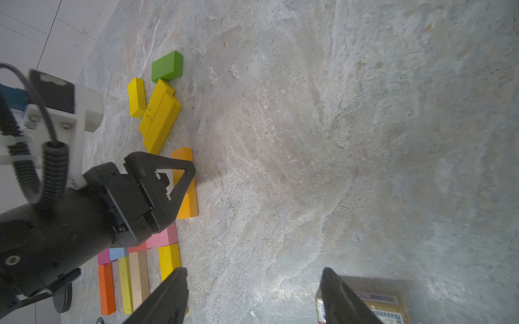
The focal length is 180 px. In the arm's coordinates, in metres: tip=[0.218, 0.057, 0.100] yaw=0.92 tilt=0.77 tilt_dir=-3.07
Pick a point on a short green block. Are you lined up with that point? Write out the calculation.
Short green block: at (166, 66)
Spot straight below the gripper: (305, 236)
Error right in the picture ≈ -0.200 m
Error up in the picture ≈ 0.213 m
Picture right, in the arm's axes = (cos(yaw), sin(yaw)) = (cos(0.92), sin(0.92)) = (0.606, 0.796)
Picture up, in the arm's axes = (-sin(yaw), cos(yaw)) = (-0.796, 0.606)
Move = error right × picture right + error up × picture up = -0.200 × (0.606, 0.796) + 0.213 × (-0.796, 0.606) = (-0.291, -0.030) m
Goal = tip + move = (0.218, 0.057) + (-0.291, -0.030) = (-0.073, 0.027) m
Length of the move = √((-0.291)² + (-0.030)²) = 0.293 m
Lined up (within 0.02 m)? 0.293 ≥ 0.02, so no
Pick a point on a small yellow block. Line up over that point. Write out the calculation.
Small yellow block: at (136, 87)
Spot straight below the gripper: (305, 236)
Error right in the picture ≈ -0.294 m
Error up in the picture ≈ 0.210 m
Picture right, in the arm's axes = (cos(yaw), sin(yaw)) = (cos(0.92), sin(0.92)) = (0.606, 0.796)
Picture up, in the arm's axes = (-sin(yaw), cos(yaw)) = (-0.796, 0.606)
Move = error right × picture right + error up × picture up = -0.294 × (0.606, 0.796) + 0.210 × (-0.796, 0.606) = (-0.345, -0.107) m
Goal = tip + move = (0.218, 0.057) + (-0.345, -0.107) = (-0.127, -0.050) m
Length of the move = √((-0.345)² + (-0.107)²) = 0.361 m
Lined up already (within 0.02 m)? 0.361 ≥ 0.02, so no
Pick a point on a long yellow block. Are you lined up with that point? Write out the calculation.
Long yellow block: at (125, 260)
Spot straight below the gripper: (305, 236)
Error right in the picture ≈ -0.319 m
Error up in the picture ≈ -0.080 m
Picture right, in the arm's axes = (cos(yaw), sin(yaw)) = (cos(0.92), sin(0.92)) = (0.606, 0.796)
Picture up, in the arm's axes = (-sin(yaw), cos(yaw)) = (-0.796, 0.606)
Move = error right × picture right + error up × picture up = -0.319 × (0.606, 0.796) + (-0.080) × (-0.796, 0.606) = (-0.130, -0.302) m
Goal = tip + move = (0.218, 0.057) + (-0.130, -0.302) = (0.088, -0.245) m
Length of the move = √((-0.130)² + (-0.302)²) = 0.329 m
Lined up (within 0.02 m)? 0.329 ≥ 0.02, so no
